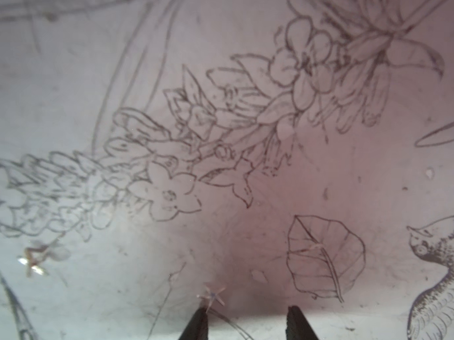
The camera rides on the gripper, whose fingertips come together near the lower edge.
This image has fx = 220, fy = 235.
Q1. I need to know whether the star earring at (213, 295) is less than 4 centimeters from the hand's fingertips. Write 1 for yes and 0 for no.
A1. 1

